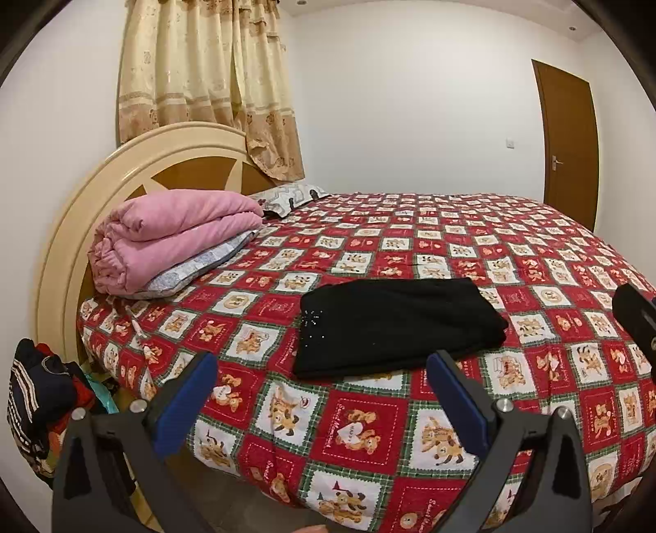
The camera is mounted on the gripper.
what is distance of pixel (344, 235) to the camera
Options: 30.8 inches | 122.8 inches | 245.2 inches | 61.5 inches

30.8 inches

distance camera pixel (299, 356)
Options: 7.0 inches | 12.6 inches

12.6 inches

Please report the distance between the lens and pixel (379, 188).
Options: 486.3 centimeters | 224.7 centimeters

224.7 centimeters

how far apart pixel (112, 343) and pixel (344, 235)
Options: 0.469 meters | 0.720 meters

0.720 meters

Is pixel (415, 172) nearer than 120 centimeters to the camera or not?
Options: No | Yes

No

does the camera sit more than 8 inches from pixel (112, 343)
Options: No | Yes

Yes

